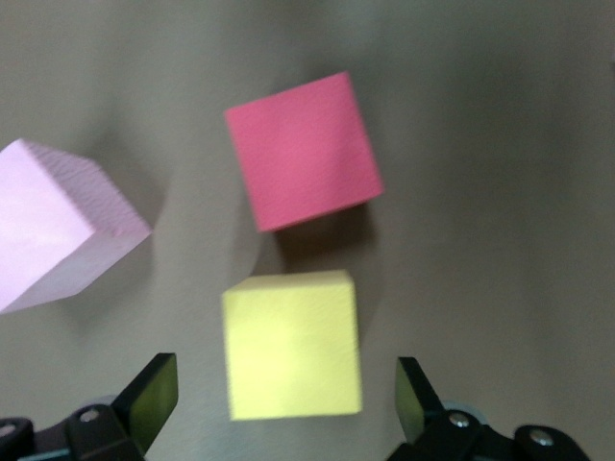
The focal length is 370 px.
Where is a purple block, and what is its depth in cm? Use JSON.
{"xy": [69, 225], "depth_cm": 17.6}
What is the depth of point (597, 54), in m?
0.227
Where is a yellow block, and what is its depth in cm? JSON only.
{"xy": [289, 324], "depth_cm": 16.9}
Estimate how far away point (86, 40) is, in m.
0.237
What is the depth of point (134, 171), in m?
0.236
